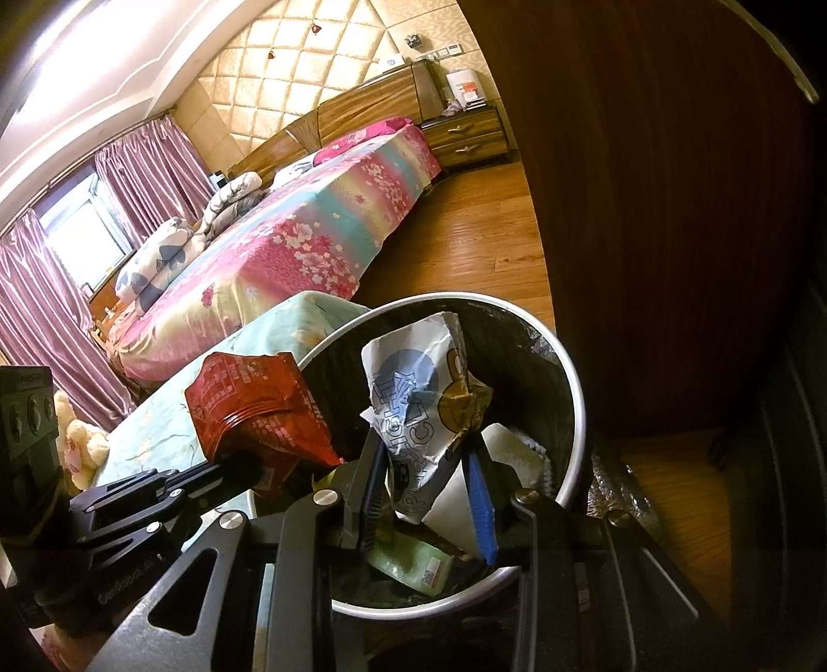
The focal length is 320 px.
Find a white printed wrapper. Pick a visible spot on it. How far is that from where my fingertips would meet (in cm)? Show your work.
Where the fingertips would meet: at (420, 444), depth ~ 12.9 cm
White printed wrapper: at (426, 400), depth ~ 11.0 cm
Ahead = object depth - fingertip depth = 11.0 - 12.9 = -1.9 cm
Right of the fingertips ~ 0.2 cm
Down from the fingertips ~ -2.1 cm
Distance = sqrt(ahead**2 + right**2 + down**2) = sqrt((-1.9)**2 + 0.2**2 + (-2.1)**2) = 2.8 cm
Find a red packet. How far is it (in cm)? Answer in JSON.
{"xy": [257, 405], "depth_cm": 13.0}
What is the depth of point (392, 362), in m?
0.12
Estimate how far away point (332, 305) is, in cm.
41.0
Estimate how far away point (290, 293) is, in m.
0.78
